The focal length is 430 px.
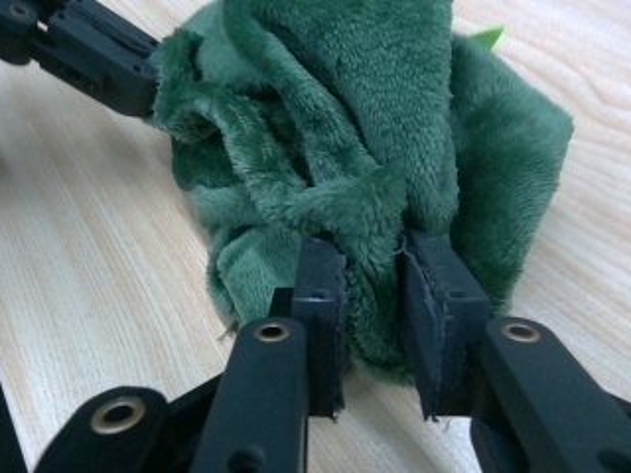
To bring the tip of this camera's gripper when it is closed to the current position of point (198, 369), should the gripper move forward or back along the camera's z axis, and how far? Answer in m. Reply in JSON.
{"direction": "forward", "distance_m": 0.034}

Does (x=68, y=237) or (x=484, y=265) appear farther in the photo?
(x=68, y=237)

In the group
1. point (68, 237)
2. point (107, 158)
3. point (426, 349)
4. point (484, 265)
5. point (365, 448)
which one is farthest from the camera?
point (107, 158)

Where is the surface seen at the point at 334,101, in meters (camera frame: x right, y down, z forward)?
(0.005, -0.032, 0.101)

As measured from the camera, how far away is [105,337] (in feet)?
0.525

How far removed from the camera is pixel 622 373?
0.392 ft

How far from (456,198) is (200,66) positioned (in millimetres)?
95

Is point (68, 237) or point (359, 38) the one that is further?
point (68, 237)

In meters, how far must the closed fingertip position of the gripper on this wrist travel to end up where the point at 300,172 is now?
0.029

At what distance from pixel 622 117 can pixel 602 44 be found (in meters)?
0.047

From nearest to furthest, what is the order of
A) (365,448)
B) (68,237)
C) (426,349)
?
(426,349) → (365,448) → (68,237)

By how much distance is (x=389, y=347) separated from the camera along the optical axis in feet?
0.302

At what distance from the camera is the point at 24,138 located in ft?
0.771

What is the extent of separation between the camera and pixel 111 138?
0.725 feet

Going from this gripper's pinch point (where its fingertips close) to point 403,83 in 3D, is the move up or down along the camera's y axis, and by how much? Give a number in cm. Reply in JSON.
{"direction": "up", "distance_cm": 4.4}

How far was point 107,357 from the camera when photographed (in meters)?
0.156

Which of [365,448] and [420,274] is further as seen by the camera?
[365,448]

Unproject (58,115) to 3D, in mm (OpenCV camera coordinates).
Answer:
(-142, -67, 241)

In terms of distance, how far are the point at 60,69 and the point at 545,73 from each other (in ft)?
0.644

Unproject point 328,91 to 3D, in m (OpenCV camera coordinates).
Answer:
(0.003, -0.036, 0.105)

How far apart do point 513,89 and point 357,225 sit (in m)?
0.070

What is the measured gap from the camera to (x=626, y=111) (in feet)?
0.548

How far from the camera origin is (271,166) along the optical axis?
10.8 centimetres

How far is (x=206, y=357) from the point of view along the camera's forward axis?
0.485 ft

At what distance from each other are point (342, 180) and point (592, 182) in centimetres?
11.1

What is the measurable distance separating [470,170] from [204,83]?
0.275 feet

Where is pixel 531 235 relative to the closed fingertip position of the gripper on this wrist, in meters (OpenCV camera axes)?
(0.046, -0.007, 0.004)
